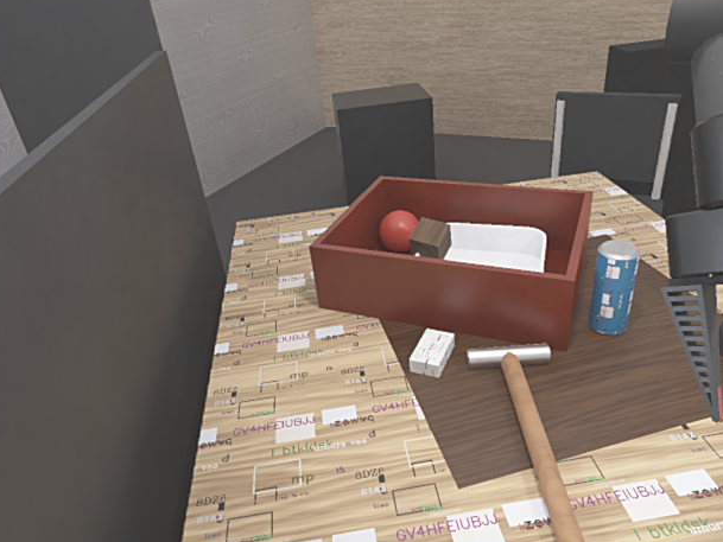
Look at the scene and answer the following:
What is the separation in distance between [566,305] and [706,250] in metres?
0.397

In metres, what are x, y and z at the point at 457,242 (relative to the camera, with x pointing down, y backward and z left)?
(-0.054, -1.050, -0.183)

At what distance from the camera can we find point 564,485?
58.0 cm

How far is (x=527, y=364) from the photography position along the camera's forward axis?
771 millimetres

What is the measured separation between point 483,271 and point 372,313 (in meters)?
0.211

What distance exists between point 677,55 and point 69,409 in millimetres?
577

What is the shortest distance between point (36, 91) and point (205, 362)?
4.389 feet

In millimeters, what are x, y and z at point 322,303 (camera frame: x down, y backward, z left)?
(54, -934, 66)

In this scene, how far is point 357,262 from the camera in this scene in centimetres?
85.7

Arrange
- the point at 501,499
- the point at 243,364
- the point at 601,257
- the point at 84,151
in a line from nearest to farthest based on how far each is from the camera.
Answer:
the point at 501,499
the point at 84,151
the point at 601,257
the point at 243,364

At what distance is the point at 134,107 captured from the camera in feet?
2.758

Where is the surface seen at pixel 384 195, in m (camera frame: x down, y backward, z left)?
(-0.152, -1.110, -0.046)

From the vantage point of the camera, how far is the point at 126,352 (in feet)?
2.195

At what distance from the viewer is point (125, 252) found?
71.4cm

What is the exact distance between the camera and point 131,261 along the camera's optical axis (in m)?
0.730

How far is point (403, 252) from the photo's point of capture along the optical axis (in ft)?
3.525

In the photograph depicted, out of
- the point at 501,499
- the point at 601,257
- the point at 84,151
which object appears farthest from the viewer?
the point at 601,257

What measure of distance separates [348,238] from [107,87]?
131.0 centimetres

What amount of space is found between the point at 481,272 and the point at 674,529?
371mm

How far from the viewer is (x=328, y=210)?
4.216 feet

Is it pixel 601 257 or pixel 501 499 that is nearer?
pixel 501 499

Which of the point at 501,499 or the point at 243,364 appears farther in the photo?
the point at 243,364
